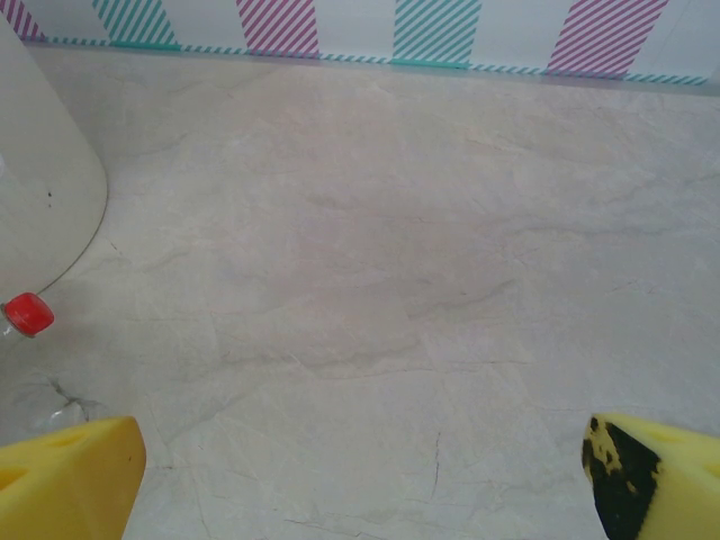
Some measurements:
The actual distance between pixel (57, 331) and pixel (624, 242) is close to 48.2 centimetres.
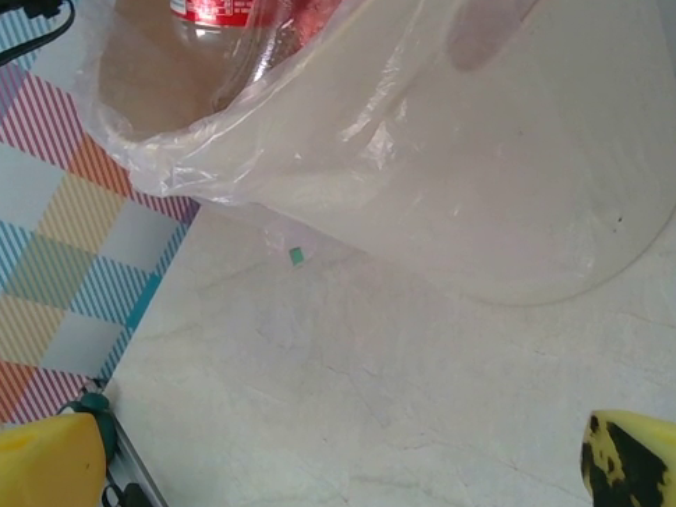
The actual distance between pixel (286, 421) and pixel (385, 224) is close to 31.5 centimetres.
